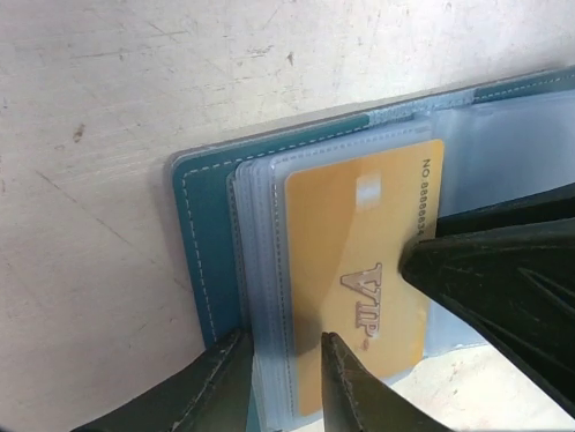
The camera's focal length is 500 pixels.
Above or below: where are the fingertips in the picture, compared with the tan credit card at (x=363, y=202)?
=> The fingertips appear below the tan credit card at (x=363, y=202) in the picture.
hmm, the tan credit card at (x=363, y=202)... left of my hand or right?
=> Hmm, right.
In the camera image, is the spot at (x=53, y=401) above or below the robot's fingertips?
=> The spot at (x=53, y=401) appears below the robot's fingertips in the camera image.
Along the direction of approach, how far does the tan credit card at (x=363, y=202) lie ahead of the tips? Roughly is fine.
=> 3 centimetres from the fingertips.
